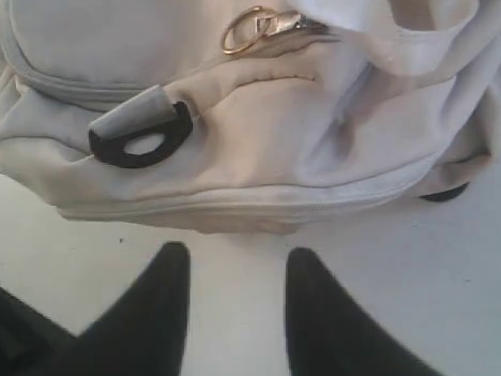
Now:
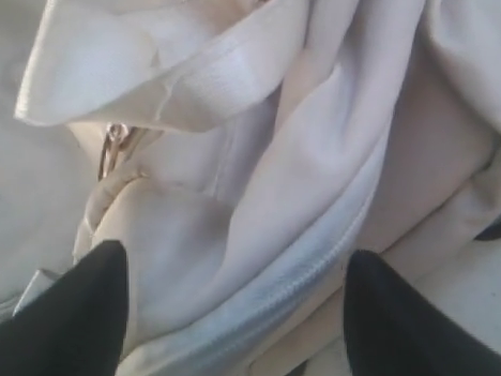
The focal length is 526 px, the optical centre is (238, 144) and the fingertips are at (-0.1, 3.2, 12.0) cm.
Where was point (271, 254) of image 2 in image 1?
[389, 168]
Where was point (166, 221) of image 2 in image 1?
[317, 118]
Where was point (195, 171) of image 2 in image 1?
[338, 90]
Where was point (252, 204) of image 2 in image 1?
[377, 132]
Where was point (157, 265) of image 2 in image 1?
[307, 143]
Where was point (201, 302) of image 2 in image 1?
[336, 178]
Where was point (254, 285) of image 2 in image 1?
[373, 180]
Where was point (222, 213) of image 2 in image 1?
[340, 126]
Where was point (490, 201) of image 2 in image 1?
[451, 181]
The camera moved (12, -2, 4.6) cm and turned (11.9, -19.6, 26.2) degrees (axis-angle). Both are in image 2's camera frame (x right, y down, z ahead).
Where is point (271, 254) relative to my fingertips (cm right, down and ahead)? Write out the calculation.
In image 1: (389, 168)
Lens distortion: small
With the camera's turn undone = (389, 168) rotated by (-11.9, 19.6, -26.2) degrees = (635, 161)
Disparity in x = 635 - 271 = 364 px
Pixels from centre = 635 - 238 = 397 px
Depth = (focal length * move right - pixels from centre * move ahead) / disparity = (526 * 12 - 397 * 4.6) / 364 = (6312 - 1826.2) / 364 = 4485.8 / 364 = 12.3 cm
Right of the camera = (x - centre x) * depth / focal length = (271 - 238) * 12.3 / 526 = 0.8 cm
Down from the camera = (y - centre y) * depth / focal length = (254 - 144) * 12.3 / 526 = 2.6 cm
From the fingertips = (right, down, depth) - fingertips = (0.8, 2.6, 12.3) - (-0.1, 3.2, 12.0) = (0.9, -0.6, 0.3) cm
If I closed now, would that point be between the fingertips? yes
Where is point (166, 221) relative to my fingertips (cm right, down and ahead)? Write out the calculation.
In image 1: (317, 118)
Lens distortion: small
With the camera's turn undone = (317, 118) rotated by (-11.9, 19.6, -26.2) degrees = (517, 148)
Disparity in x = 517 - 166 = 351 px
Pixels from centre = 517 - 238 = 279 px
Depth = (focal length * move right - pixels from centre * move ahead) / disparity = (526 * 12 - 279 * 4.6) / 351 = (6312 - 1283.4) / 351 = 5028.6 / 351 = 14.3 cm
Right of the camera = (x - centre x) * depth / focal length = (166 - 238) * 14.3 / 526 = -2.0 cm
Down from the camera = (y - centre y) * depth / focal length = (221 - 144) * 14.3 / 526 = 2.1 cm
From the fingertips = (right, down, depth) - fingertips = (-2.0, 2.1, 14.3) - (-0.1, 3.2, 12.0) = (-1.9, -1.1, 2.3) cm
If I closed now, would that point be between the fingertips? no
